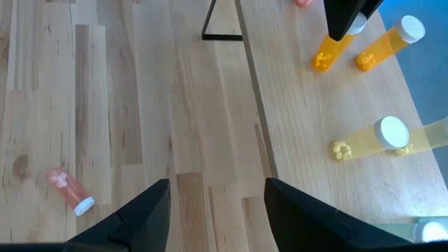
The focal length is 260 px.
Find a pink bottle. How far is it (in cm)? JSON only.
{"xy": [70, 190], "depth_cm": 33.0}
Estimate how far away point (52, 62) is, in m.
0.373
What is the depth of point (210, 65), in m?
0.432
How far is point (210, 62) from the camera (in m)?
0.434
